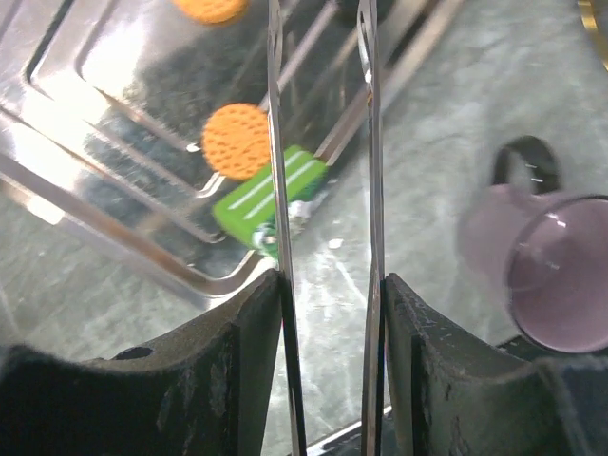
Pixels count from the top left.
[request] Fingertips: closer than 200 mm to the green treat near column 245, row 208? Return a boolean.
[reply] True
